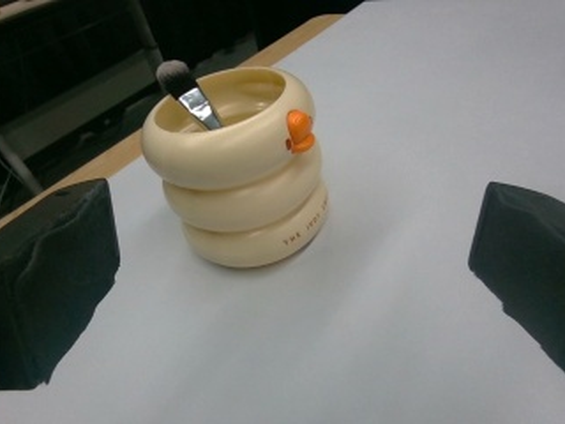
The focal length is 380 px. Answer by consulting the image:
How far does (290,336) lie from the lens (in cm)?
20.6

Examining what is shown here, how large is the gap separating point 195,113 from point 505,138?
234mm

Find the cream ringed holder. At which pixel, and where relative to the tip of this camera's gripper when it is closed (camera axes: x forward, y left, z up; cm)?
(241,177), offset (8.4, 2.7, 2.0)

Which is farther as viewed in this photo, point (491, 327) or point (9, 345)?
point (491, 327)

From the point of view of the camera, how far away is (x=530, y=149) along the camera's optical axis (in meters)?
0.285

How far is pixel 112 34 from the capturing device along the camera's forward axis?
1637 millimetres

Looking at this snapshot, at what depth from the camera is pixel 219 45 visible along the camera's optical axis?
8.319 ft

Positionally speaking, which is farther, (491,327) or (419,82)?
(419,82)

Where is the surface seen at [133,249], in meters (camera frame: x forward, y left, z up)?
(0.285, 0.113, -0.029)

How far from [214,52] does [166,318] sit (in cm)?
257.6

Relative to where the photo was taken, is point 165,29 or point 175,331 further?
point 165,29

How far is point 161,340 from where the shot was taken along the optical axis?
0.719 feet

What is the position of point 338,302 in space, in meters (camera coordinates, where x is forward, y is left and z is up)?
(0.217, -0.031, -0.051)

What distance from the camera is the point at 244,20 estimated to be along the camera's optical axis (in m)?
2.651

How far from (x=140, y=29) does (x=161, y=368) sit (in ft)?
5.833

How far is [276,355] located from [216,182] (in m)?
0.095

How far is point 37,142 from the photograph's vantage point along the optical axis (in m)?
1.500

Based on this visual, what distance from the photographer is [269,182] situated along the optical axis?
0.207 meters
